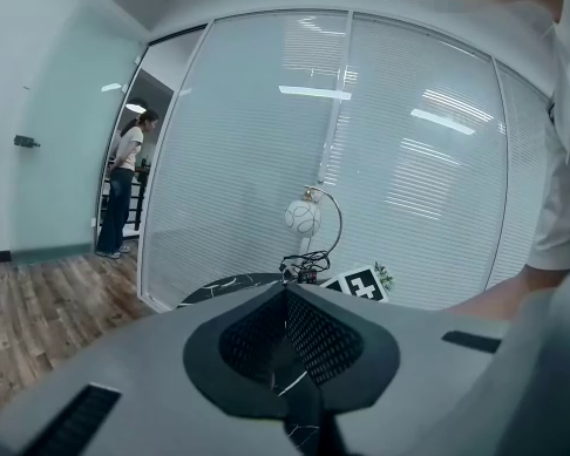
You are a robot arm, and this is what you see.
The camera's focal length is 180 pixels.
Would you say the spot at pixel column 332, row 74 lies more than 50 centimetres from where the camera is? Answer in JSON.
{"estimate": true}
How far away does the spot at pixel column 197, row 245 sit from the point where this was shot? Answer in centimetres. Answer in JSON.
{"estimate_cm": 101.3}
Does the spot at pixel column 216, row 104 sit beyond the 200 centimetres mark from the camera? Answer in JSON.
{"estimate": false}
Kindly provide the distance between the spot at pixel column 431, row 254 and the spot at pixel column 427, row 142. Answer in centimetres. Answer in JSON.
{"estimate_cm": 56.9}
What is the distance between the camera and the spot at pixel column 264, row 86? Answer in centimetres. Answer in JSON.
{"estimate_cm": 80.6}
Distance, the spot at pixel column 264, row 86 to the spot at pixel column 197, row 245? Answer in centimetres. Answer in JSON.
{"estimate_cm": 102.3}
